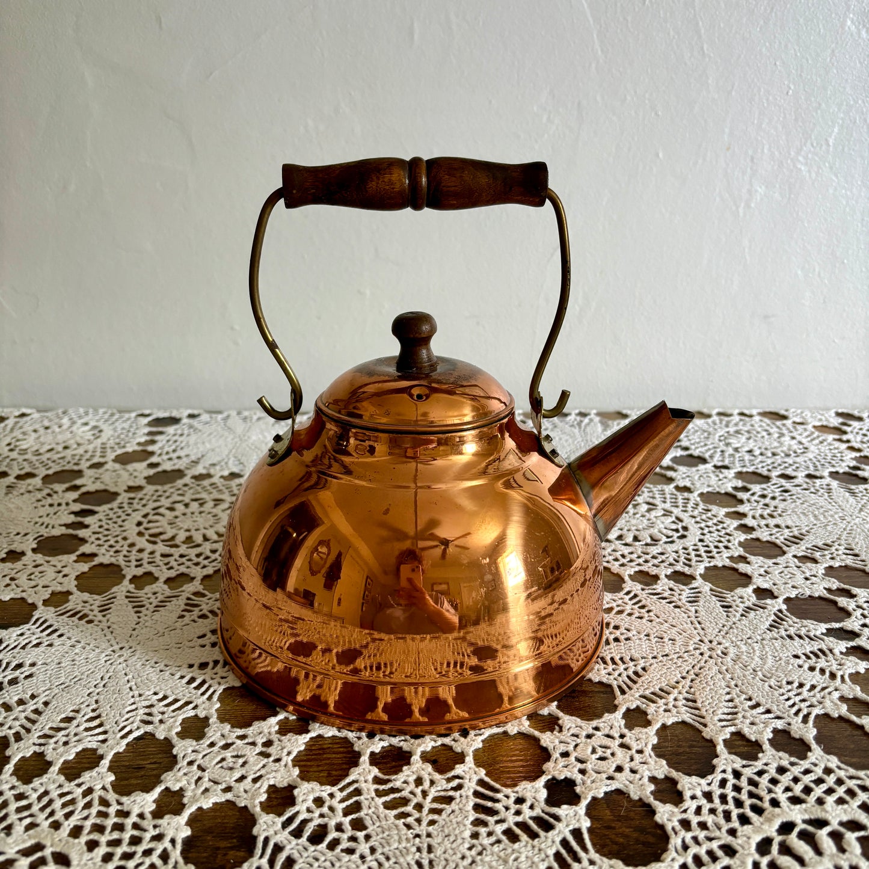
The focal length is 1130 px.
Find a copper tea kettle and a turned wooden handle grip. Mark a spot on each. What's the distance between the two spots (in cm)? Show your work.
Copper tea kettle: pixel (423, 509), depth ≈ 47.1 cm
Turned wooden handle grip: pixel (415, 183), depth ≈ 48.3 cm
Offset across the image ≈ 13.9 cm
Depth offset = 48.3 - 47.1 = 1.2 cm
Total distance = √(offset across the image² + depth offset²) = √(13.9² + 1.2²) = 14.0 cm
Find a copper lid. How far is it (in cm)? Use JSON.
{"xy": [416, 388], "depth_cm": 49.0}
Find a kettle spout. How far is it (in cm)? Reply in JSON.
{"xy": [626, 462], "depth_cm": 53.8}
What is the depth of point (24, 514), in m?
0.672
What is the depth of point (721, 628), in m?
0.557
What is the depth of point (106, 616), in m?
0.564
